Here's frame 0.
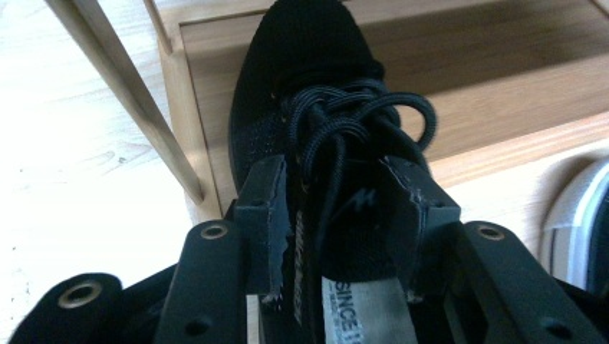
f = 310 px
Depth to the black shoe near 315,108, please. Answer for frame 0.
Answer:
Estimated at 12.2 centimetres.
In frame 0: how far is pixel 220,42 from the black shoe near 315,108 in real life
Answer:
18.5 centimetres or so.
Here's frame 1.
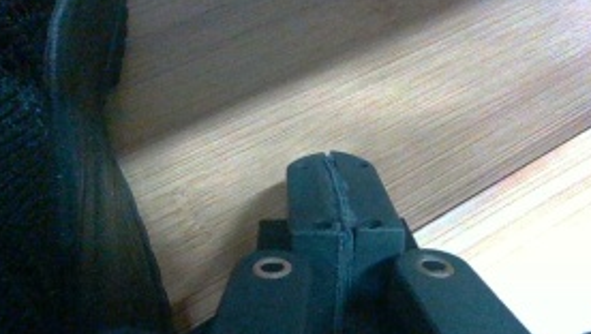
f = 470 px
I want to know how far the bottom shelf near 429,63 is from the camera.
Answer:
Roughly 14.6 centimetres.
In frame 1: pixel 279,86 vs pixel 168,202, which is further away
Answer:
Looks like pixel 279,86.
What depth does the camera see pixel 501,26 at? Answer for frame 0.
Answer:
Maybe 30.5 centimetres.
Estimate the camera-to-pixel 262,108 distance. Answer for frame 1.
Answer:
The camera is 13.7 centimetres from pixel 262,108.
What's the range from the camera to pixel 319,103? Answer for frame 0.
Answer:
Somewhere near 12.4 centimetres.
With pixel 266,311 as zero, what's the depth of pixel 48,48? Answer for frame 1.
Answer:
Roughly 4.2 centimetres farther from the camera.
